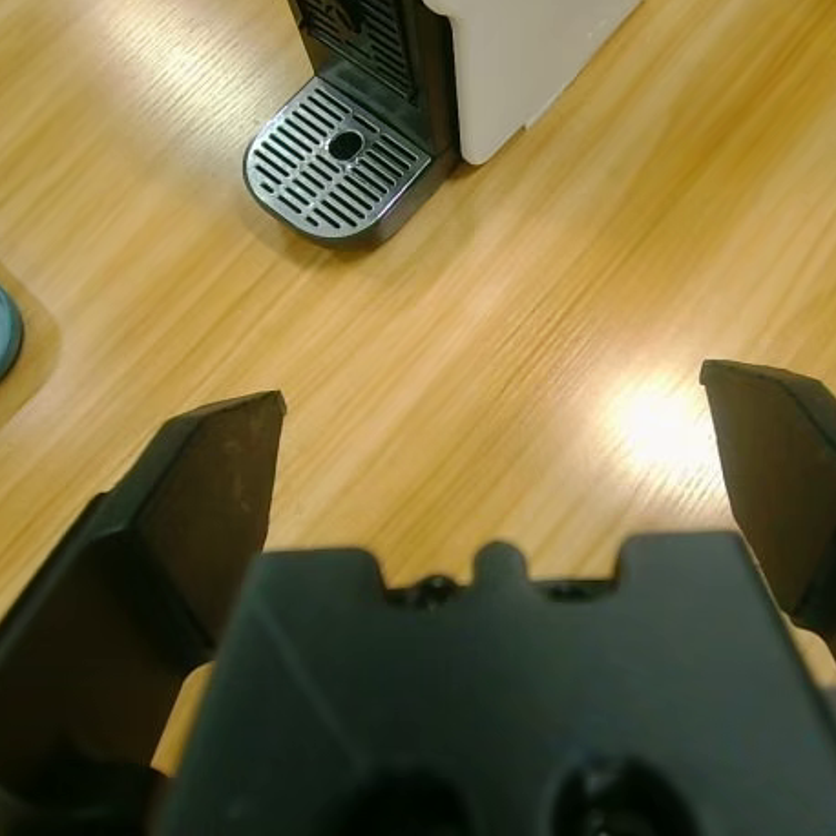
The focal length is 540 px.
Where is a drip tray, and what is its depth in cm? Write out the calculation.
Location: (331, 168)
Endpoints: (295, 226), (373, 116)
Size in pixels = √((373 - 295)² + (226 - 116)²) = 135 px
True size ≈ 7.4 cm
Depth = focal length × true size / size in pixels = 540 × 7.4 / 135 = 29.6 cm
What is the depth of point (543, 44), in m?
0.27
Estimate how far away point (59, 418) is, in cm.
27.8
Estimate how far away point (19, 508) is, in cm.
26.9
